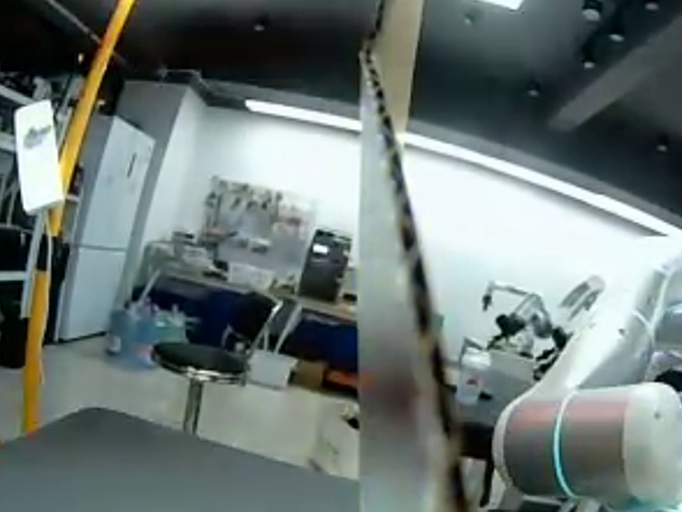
How far back from the lens is the surface at <520, 105>?
Options: 4.72 meters | 2.98 meters | 7.49 meters | 11.88 meters
Answer:
4.72 meters
If I'm looking through this camera, how far away is the surface at <228, 225>?
Options: 2.82 meters | 1.58 meters | 5.02 meters
Answer:
5.02 meters
Tell me the distance from the viewpoint to the surface at <198, 112>.
Options: 5.04 meters | 1.11 meters | 2.37 meters | 0.52 meters
Answer:
5.04 meters
When you look at this picture and think about how far things are from the camera, which would you say is nearer, the surface at <506, 45> or the surface at <342, 344>?
Options: the surface at <342, 344> | the surface at <506, 45>
Answer:
the surface at <506, 45>
What's the range from the camera to the surface at <314, 239>?
Options: 4.52 meters | 2.10 meters | 6.64 meters | 3.08 meters
Answer:
4.52 meters
What's the spatial distance between the surface at <520, 105> and the surface at <198, 112>?
Options: 6.70 meters | 1.69 meters | 13.35 meters | 3.37 meters
Answer:
3.37 meters
Looking at this photo, what's the depth of the surface at <639, 107>?
Options: 6.58 meters | 3.78 meters | 11.44 meters
Answer:
3.78 meters
how far away is the surface at <228, 225> from the surface at <506, 45>
Options: 6.46 meters | 3.19 meters
Answer:
3.19 meters
